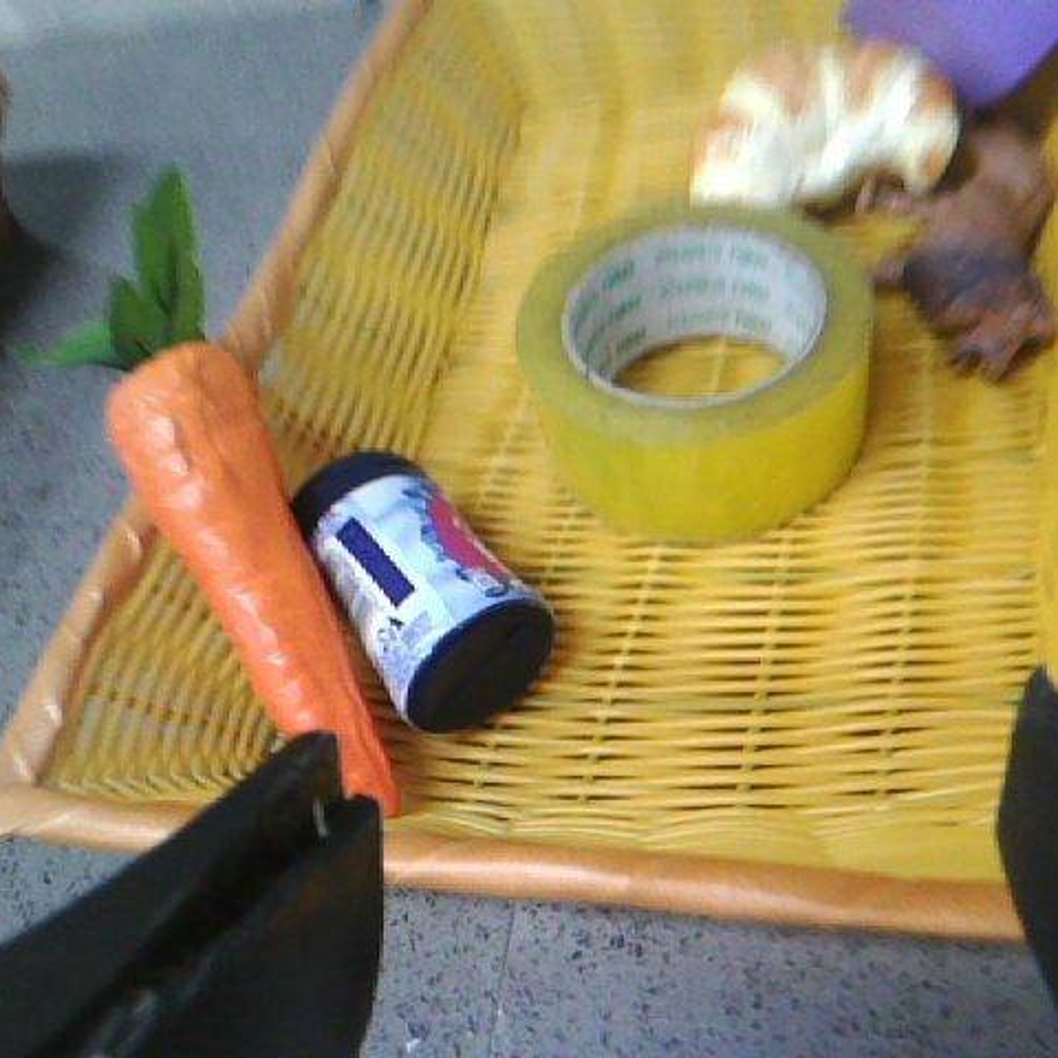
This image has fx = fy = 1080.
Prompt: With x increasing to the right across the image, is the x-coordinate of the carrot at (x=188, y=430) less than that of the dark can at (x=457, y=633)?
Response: yes

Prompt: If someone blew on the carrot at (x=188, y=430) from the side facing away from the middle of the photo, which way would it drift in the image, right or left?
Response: right

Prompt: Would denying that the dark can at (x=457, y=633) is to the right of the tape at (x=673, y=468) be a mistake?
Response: no

